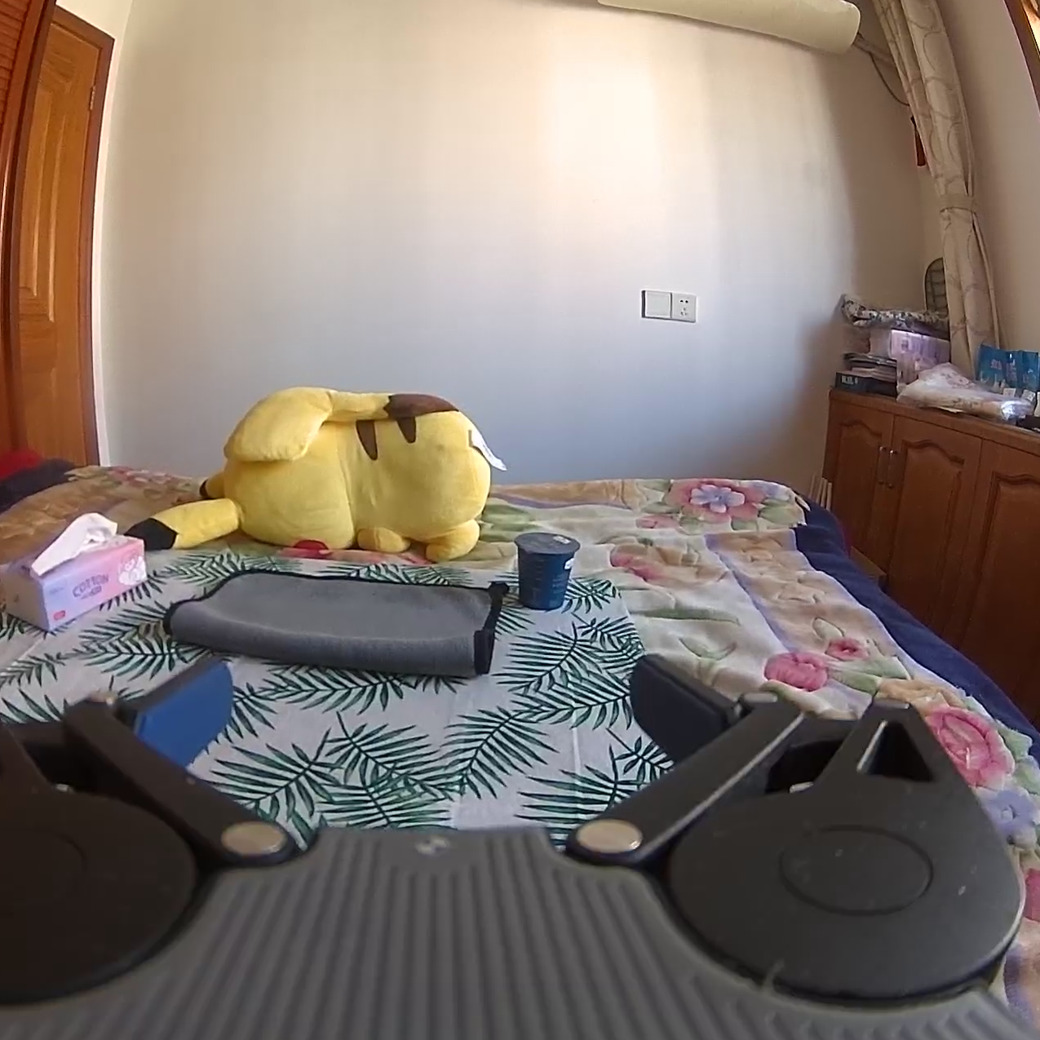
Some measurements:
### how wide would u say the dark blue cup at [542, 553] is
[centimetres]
5.3 centimetres

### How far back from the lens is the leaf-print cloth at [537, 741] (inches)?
15.5 inches

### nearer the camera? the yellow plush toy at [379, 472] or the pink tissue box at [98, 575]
the pink tissue box

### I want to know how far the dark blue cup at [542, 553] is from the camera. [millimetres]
588 millimetres

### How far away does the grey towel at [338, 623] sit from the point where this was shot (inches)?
21.1 inches

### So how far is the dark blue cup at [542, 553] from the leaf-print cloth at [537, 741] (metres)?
0.230 metres

